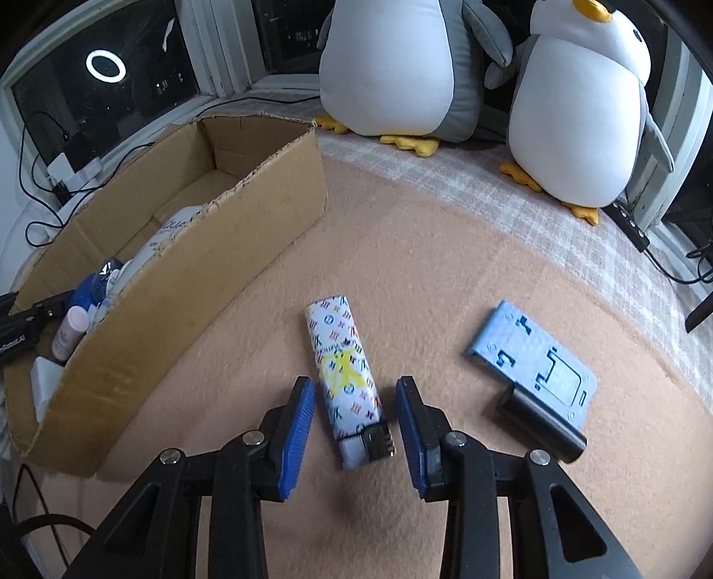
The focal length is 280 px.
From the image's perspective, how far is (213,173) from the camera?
0.779ft

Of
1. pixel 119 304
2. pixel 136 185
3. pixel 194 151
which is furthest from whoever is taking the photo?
pixel 194 151

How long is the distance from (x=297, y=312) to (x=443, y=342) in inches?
3.07

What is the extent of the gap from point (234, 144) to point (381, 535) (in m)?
0.280

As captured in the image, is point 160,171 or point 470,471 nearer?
point 470,471

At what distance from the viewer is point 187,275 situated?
0.369 feet

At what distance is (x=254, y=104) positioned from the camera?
38.6 cm

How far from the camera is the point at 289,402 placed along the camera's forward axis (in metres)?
0.096

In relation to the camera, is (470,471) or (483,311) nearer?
(470,471)

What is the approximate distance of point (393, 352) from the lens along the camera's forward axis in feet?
0.441

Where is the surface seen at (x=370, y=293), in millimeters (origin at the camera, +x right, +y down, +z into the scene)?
(7, 2, 154)

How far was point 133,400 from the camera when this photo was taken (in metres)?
0.110

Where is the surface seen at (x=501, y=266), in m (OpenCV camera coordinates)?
(0.090, -0.016, 0.160)

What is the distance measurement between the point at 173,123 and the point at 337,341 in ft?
1.882

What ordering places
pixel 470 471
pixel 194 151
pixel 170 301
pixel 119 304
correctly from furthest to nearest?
pixel 194 151 → pixel 170 301 → pixel 119 304 → pixel 470 471

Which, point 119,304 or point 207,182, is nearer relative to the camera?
point 119,304

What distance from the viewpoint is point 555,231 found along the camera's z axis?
0.587 feet

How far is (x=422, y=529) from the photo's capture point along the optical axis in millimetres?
86

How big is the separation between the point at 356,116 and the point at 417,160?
0.075 meters

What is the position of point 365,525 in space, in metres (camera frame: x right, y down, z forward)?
(0.004, 0.099, 0.089)

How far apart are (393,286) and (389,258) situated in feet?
0.069

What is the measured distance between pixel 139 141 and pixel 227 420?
0.564 meters

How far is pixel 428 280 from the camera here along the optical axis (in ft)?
0.514
